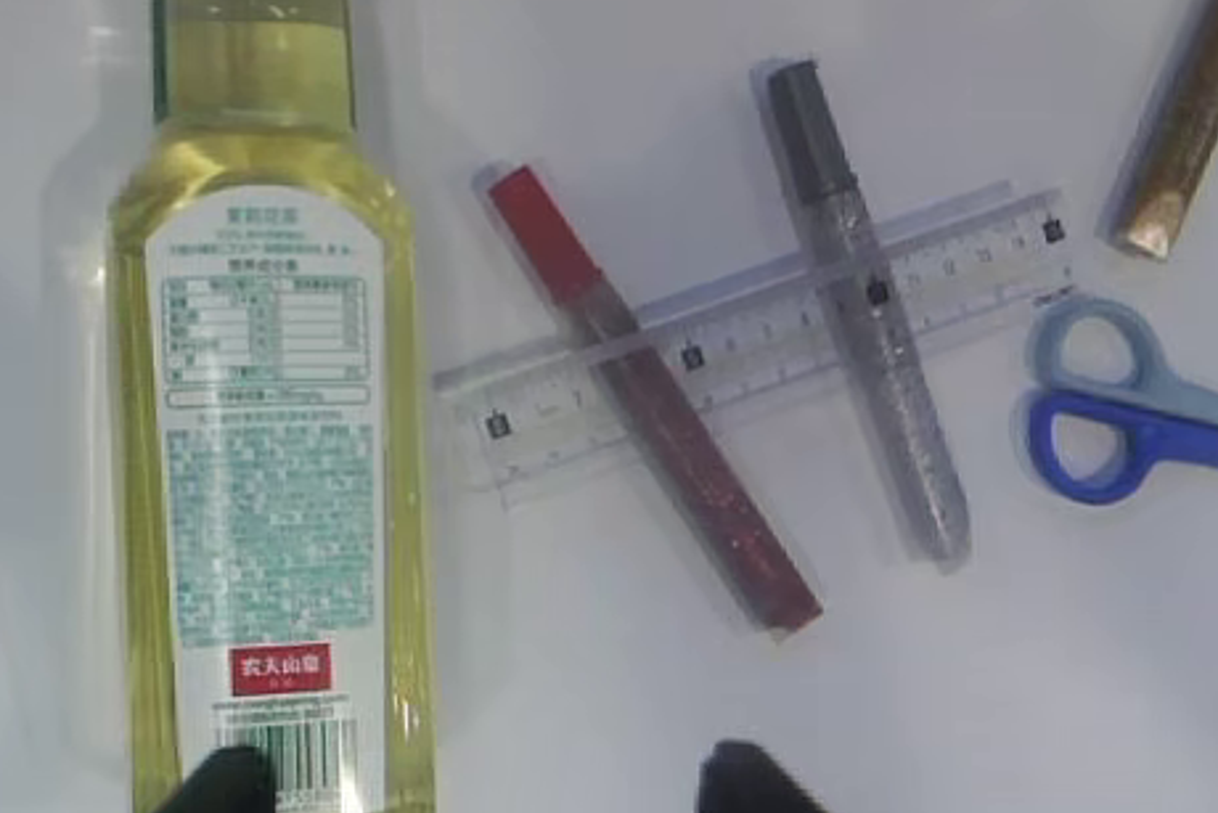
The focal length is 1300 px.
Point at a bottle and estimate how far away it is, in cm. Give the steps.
Pixel: (260, 242)
Edges: (120, 386), (421, 373)
Size in pixels = √((421 − 120)² + (386 − 373)²) = 301 px
Real size ≈ 5.7 cm
Distance from the camera = focal length × real size ÷ size in pixels = 1300 × 5.7 ÷ 301 = 24.6 cm
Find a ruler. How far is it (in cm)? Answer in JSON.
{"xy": [742, 337], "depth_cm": 31.4}
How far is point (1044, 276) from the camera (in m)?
0.330
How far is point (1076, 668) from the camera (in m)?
0.342
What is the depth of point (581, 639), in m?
0.316
